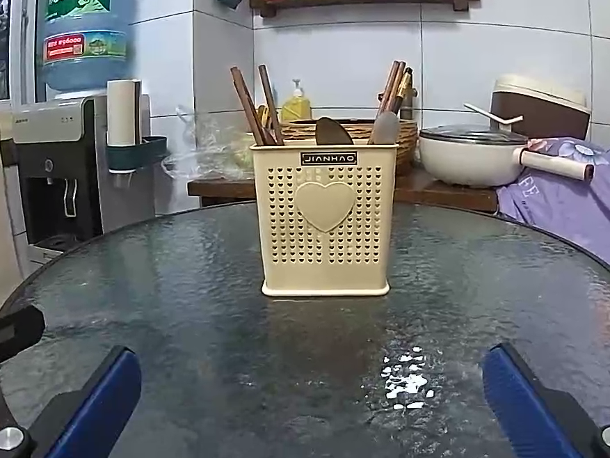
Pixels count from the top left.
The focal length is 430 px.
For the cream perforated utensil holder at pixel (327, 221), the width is 5 inches.
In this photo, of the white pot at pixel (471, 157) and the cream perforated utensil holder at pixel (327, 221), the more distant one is the white pot.
